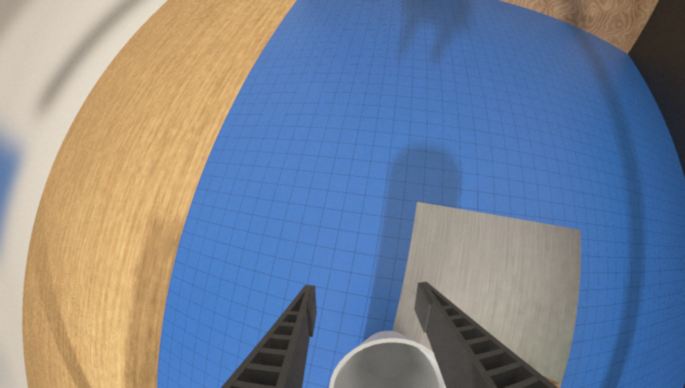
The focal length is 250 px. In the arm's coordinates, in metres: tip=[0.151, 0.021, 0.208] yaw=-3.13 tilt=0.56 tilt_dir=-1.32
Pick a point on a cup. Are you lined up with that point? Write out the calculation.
Cup: at (388, 364)
Going straight down, the gripper lands at: (375, 292)
Offset right in the picture ≈ 0.014 m
Offset up in the picture ≈ -0.085 m
Picture right, in the arm's axes = (cos(yaw), sin(yaw)) = (cos(-3.13), sin(-3.13)) = (-1.000, -0.012)
Picture up, in the arm's axes = (-sin(yaw), cos(yaw)) = (0.012, -1.000)
Move = offset right × picture right + offset up × picture up = 0.014 × (-1.000, -0.012) + (-0.085) × (0.012, -1.000) = (-0.015, 0.085) m
Goal = tip + move = (0.151, 0.021) + (-0.015, 0.085) = (0.136, 0.106) m
Length of the move = √((-0.015)² + 0.085²) = 0.086 m
Lined up (within 0.02 m)? 0.086 ≥ 0.02, so no
